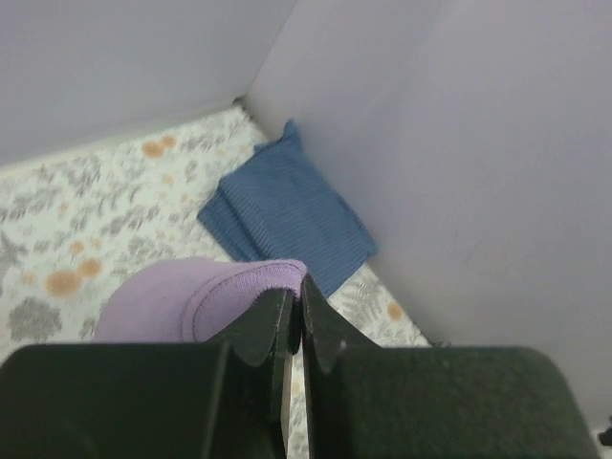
Measured from the camera, is pixel (x=227, y=120) farther than pixel (x=519, y=259)? Answer yes or no. Answer: yes
Measured from the camera, is pixel (x=46, y=311) farther than pixel (x=365, y=209)? Answer yes or no. Answer: no
Measured from the camera, is pixel (x=272, y=304) farther than pixel (x=231, y=228)? Answer yes or no. Answer: no
Please compute the straight-line distance between pixel (x=519, y=259) and pixel (x=365, y=209). Use mm. A rough figure will do. Answer: 312 mm
How far away does pixel (x=271, y=169) sit from the point where this was shot in mm? A rough figure will do. Answer: 773 mm
what's the real distance pixel (x=231, y=228) to pixel (x=227, y=120)
Use mm. A rough figure will do. Answer: 280 mm
